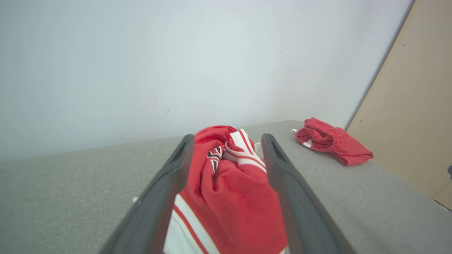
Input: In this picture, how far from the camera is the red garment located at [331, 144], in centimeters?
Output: 39.8 cm.
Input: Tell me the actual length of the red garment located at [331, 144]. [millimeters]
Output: 187 mm.
